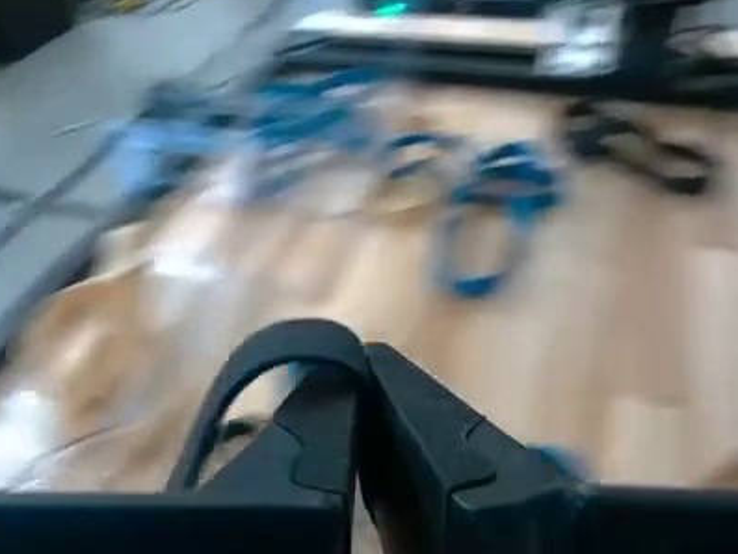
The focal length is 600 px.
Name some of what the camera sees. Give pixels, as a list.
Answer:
- black rubber band (250, 376)

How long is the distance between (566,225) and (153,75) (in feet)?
8.973

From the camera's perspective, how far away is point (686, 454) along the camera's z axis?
1.052ft

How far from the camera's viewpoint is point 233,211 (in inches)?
19.21

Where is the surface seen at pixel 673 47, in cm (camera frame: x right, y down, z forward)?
(26.6, -20.2, 55.2)

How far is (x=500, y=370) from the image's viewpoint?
362 millimetres

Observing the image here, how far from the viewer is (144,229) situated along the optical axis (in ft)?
1.566

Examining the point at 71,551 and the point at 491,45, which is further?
the point at 491,45

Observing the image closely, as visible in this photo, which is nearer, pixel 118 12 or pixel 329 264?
pixel 329 264

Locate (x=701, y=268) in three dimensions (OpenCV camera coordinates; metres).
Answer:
(0.218, -0.006, 0.419)

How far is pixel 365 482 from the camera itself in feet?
0.307

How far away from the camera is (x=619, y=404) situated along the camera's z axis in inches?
13.50

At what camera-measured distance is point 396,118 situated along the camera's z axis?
577mm

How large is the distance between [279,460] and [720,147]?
0.558 metres

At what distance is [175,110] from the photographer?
0.578 metres

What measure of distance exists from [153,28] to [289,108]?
10.213ft

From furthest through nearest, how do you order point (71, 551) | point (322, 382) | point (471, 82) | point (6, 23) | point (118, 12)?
1. point (118, 12)
2. point (6, 23)
3. point (471, 82)
4. point (322, 382)
5. point (71, 551)

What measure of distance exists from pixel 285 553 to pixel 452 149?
1.673 feet
